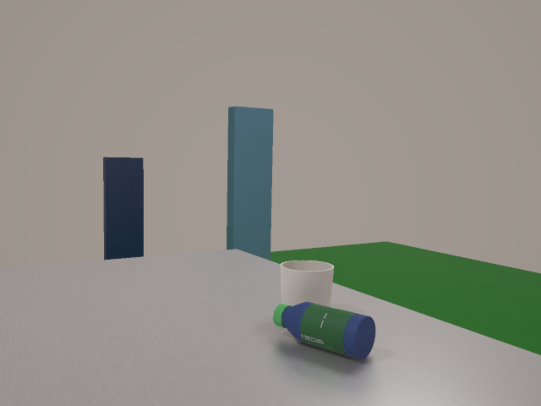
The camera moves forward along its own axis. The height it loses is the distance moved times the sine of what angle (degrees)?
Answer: 5°
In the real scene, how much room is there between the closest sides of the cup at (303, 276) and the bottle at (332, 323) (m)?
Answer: 0.031 metres
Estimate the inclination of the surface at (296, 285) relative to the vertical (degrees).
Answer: 3°
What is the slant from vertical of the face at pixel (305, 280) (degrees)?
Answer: 3°
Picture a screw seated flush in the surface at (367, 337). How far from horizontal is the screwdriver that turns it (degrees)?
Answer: 0°
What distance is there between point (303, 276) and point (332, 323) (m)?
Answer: 0.119 metres
